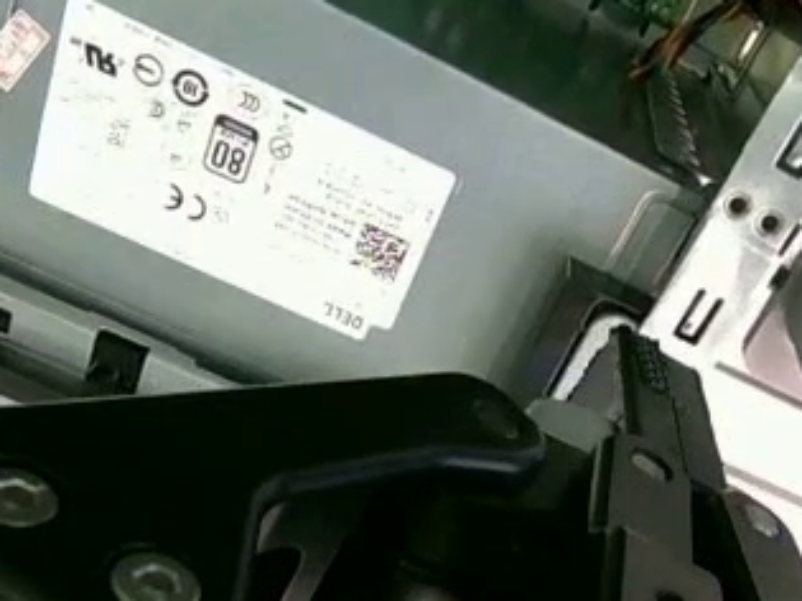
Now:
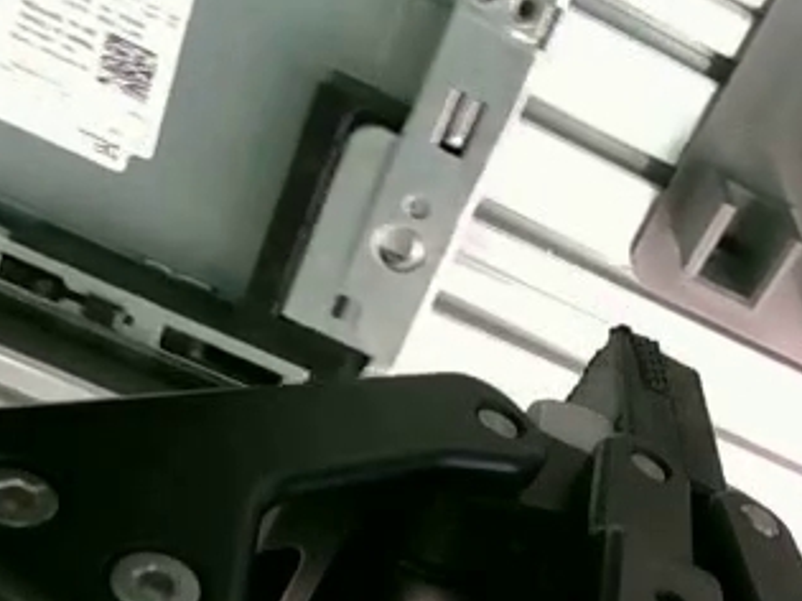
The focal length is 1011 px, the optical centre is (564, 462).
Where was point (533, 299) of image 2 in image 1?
hidden
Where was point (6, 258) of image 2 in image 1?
hidden
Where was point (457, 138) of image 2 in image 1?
[691, 328]
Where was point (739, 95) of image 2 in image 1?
out of view
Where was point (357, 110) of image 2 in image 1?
[600, 300]
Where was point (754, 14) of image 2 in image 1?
out of view
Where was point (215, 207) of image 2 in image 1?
hidden
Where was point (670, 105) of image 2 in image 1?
hidden
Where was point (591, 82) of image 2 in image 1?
hidden
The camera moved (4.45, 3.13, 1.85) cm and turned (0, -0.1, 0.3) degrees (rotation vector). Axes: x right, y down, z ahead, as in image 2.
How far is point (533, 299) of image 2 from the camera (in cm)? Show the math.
Match in image 1: hidden, so can't triangulate
Estimated depth ≈ 37.8 cm
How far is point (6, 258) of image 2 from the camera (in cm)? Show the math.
Match in image 1: hidden, so can't triangulate
Estimated depth ≈ 19.8 cm
